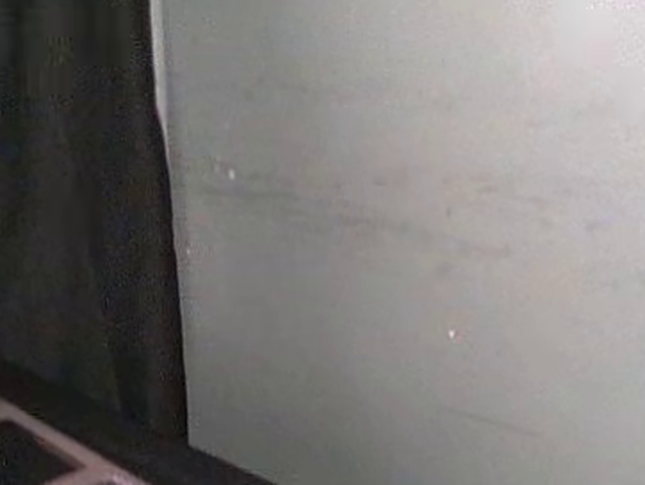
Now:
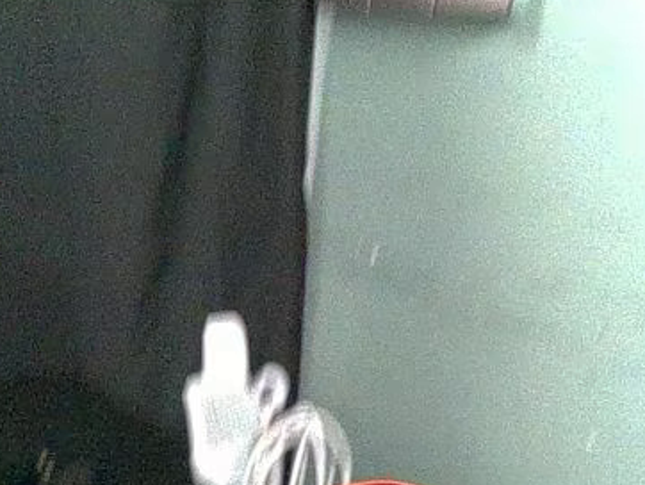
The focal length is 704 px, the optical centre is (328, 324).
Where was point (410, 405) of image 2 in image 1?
[286, 325]
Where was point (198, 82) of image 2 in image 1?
[22, 7]
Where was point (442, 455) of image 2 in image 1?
[321, 372]
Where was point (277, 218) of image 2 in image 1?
[131, 147]
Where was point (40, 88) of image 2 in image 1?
out of view
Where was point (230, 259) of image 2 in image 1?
[88, 194]
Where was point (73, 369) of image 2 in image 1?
out of view
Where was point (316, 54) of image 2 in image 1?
out of view
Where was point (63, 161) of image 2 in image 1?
out of view
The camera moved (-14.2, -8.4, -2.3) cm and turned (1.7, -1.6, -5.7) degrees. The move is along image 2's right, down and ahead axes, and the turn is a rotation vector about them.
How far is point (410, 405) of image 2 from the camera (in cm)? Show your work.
In image 1: (286, 325)
Lens distortion: small
Without the rotation = (286, 325) rotated by (-1.7, 1.6, 5.7) degrees = (305, 343)
Parallax in x = 305 − 410 = -105 px
Pixels from centre = 305 − 328 = -23 px
Depth = (focal length × move right − pixels from centre × move ahead) ÷ parallax = (704 × (-14.2) − (-23) × (-2.3)) ÷ (-105) = (-9996.8 − 52.9) ÷ (-105) = -10049.7 ÷ (-105) = 95.7 cm
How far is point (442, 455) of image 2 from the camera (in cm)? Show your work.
In image 1: (321, 372)
Lens distortion: small
Without the rotation = (321, 372) rotated by (-1.7, 1.6, 5.7) degrees = (335, 393)
Parallax in x = 335 − 442 = -107 px
Pixels from centre = 335 − 328 = 7 px
Depth = (focal length × move right − pixels from centre × move ahead) ÷ parallax = (704 × (-14.2) − 7 × (-2.3)) ÷ (-107) = (-9996.8 − (-16.1)) ÷ (-107) = -9980.7 ÷ (-107) = 93.3 cm
